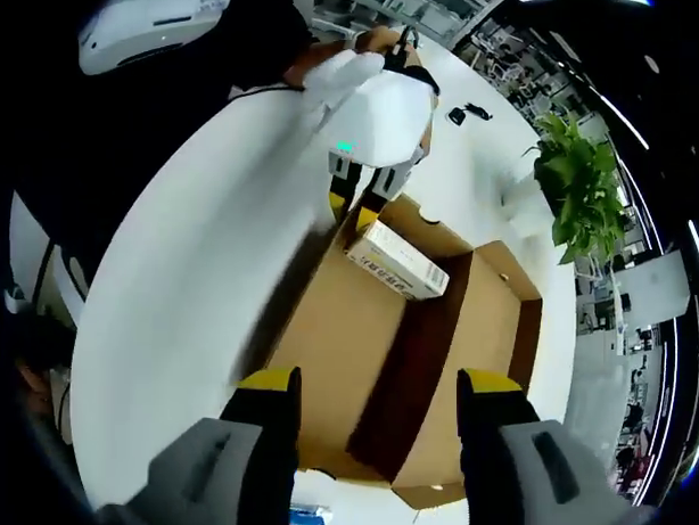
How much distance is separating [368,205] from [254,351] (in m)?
0.203

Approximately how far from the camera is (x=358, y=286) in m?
0.308

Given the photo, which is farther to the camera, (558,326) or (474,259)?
(558,326)

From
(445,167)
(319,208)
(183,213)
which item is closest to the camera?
(183,213)

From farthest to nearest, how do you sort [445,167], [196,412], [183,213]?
[445,167] → [183,213] → [196,412]

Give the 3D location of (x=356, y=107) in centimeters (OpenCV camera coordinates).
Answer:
(0.3, -8.9, 11.8)

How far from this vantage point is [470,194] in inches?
18.42

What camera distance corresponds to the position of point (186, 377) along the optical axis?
198 mm

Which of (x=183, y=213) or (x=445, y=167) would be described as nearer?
(x=183, y=213)

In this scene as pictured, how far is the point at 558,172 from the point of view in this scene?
0.307 m

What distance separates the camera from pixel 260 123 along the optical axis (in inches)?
12.60

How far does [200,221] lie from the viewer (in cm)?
25.3

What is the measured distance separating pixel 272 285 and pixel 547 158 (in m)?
0.572

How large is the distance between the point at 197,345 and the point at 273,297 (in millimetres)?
108

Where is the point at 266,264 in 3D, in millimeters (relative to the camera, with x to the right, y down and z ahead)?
(-97, 3, 272)

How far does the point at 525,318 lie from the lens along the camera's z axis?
0.299 meters

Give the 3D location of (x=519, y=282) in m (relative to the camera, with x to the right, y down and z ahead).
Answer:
(0.250, 0.030, 0.290)

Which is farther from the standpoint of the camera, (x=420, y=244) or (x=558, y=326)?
(x=558, y=326)

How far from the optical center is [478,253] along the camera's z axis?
11.02 inches

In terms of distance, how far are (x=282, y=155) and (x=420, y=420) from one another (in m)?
0.377

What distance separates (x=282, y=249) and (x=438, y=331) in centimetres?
20.8

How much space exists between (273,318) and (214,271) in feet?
0.289

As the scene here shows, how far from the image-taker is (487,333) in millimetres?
260
